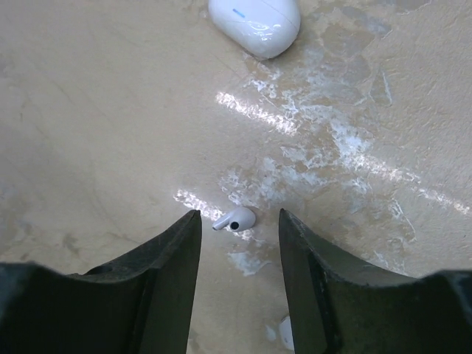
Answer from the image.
Q1. Give me the longest visible dimension of the tiny glossy white earbud.
A1. 2.7 centimetres

Q2. What's the spatial distance between the closed white pebble-shaped case @ (x=255, y=26) and the tiny glossy white earbud @ (x=236, y=219)?
A2. 11.9 centimetres

